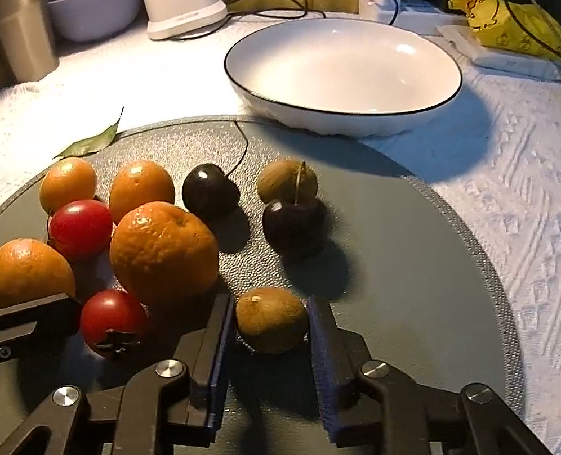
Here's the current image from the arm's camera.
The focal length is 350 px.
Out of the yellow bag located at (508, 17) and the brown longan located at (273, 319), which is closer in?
The brown longan.
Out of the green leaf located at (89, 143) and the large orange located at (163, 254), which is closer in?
The large orange.
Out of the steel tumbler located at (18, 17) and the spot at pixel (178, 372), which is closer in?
The spot at pixel (178, 372).
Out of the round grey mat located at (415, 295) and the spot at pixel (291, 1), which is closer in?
The round grey mat located at (415, 295).
